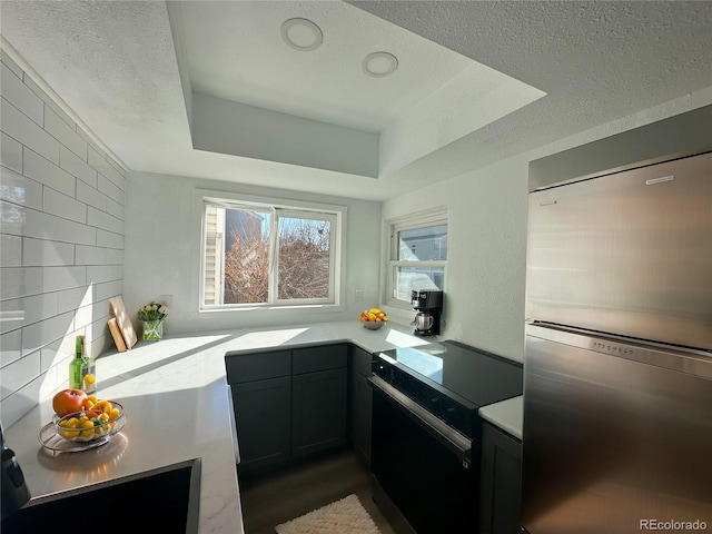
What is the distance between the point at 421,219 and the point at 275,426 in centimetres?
190

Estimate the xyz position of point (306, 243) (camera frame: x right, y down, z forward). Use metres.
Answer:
(-0.46, -0.22, 2.81)

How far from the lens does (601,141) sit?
807 millimetres

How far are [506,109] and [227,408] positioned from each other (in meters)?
1.65

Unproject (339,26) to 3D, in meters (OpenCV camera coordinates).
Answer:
(-0.06, -0.94, 1.18)

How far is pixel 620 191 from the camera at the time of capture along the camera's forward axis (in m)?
0.76

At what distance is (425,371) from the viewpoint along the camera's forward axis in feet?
5.07

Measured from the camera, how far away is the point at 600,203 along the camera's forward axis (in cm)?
79

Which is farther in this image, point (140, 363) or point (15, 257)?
point (140, 363)

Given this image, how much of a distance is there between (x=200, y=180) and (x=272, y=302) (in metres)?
1.12

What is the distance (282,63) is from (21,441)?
5.62 ft

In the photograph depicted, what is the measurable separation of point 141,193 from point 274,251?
3.39ft

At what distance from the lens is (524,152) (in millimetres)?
1665

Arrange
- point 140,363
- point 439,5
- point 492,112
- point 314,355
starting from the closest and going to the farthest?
point 439,5, point 492,112, point 140,363, point 314,355

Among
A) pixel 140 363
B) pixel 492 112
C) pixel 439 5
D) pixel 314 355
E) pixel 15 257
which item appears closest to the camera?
pixel 439 5

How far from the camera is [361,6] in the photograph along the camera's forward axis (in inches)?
30.7

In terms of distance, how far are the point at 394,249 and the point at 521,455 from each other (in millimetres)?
2151

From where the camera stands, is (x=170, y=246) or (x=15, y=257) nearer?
(x=15, y=257)

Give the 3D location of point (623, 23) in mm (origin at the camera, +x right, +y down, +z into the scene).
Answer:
(703, -639, 796)

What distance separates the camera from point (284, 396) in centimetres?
198

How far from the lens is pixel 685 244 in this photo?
654 millimetres

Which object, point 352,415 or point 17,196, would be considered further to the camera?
point 352,415

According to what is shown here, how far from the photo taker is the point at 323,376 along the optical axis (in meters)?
2.11
